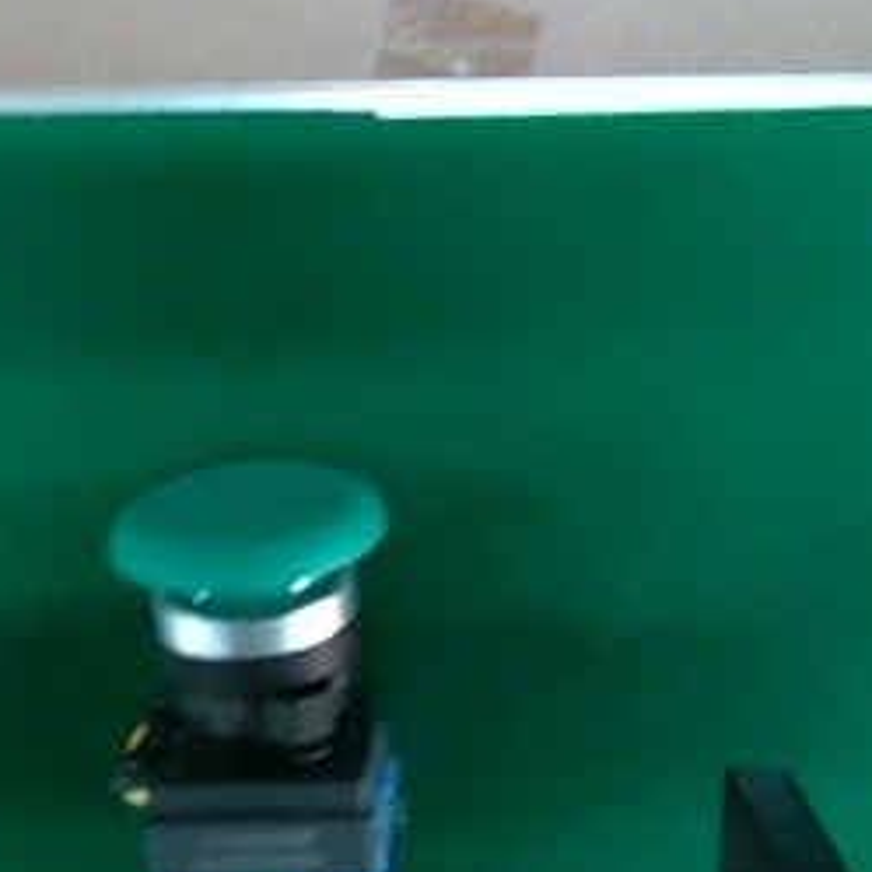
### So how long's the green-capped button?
The span of the green-capped button along its longest direction is 4 cm.

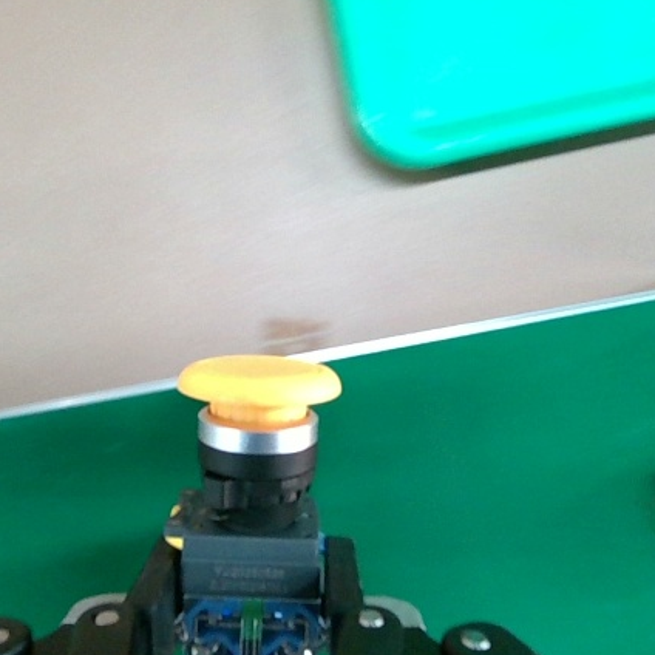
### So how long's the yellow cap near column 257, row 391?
The span of the yellow cap near column 257, row 391 along its longest direction is 4 cm.

